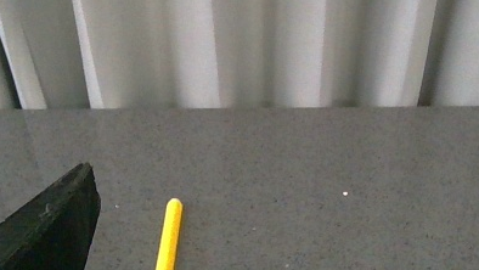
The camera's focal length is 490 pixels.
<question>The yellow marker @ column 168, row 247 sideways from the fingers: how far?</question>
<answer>3.3 in to the left</answer>
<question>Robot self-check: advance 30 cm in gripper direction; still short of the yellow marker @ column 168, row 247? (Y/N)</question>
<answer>N</answer>
